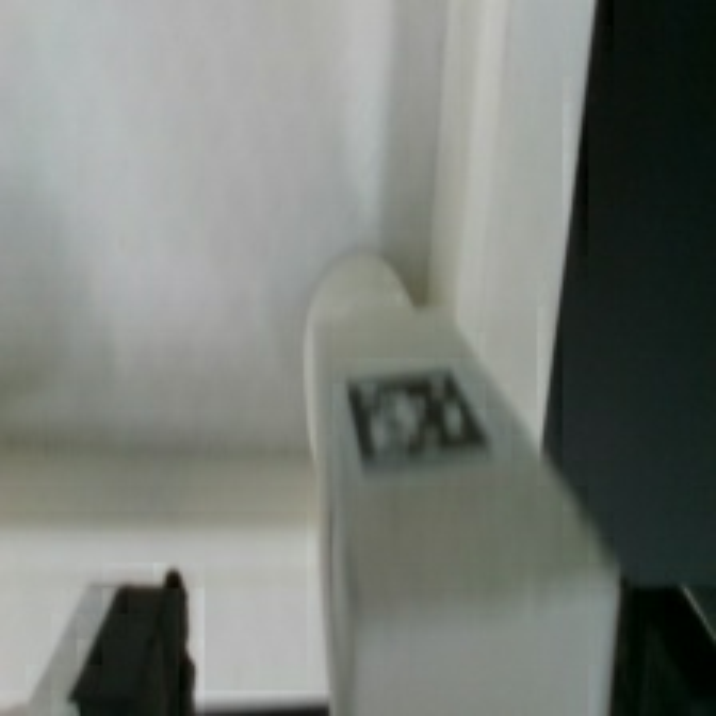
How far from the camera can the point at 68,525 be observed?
11.7cm

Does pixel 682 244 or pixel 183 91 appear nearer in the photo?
pixel 183 91

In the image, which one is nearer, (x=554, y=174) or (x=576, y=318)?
(x=554, y=174)

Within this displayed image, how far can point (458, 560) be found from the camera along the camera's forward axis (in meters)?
0.061

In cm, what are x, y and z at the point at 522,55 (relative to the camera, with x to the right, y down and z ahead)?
(3.6, -3.8, 11.5)

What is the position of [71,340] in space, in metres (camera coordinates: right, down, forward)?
(-0.076, -0.002, 0.133)

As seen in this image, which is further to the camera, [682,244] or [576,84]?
[682,244]

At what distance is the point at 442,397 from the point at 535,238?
4.9cm

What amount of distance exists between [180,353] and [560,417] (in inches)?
4.64

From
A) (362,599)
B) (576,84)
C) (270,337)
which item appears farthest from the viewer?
(270,337)

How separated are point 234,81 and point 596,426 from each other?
5.03 inches

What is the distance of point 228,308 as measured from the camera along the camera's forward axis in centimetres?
13.8

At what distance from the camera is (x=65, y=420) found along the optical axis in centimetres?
13.6

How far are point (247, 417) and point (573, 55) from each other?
0.325 feet

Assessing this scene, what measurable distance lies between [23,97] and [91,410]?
0.153 feet

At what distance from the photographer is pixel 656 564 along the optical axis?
0.182m

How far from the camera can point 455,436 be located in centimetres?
7.9

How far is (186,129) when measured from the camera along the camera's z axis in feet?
0.423

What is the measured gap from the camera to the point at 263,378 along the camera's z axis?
0.469 ft

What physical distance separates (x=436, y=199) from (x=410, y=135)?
0.012 meters

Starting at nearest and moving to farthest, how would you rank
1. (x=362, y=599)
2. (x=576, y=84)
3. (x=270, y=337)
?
(x=362, y=599) → (x=576, y=84) → (x=270, y=337)

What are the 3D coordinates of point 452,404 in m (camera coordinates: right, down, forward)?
(0.015, 0.005, 0.085)

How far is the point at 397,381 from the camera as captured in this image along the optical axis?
91 millimetres
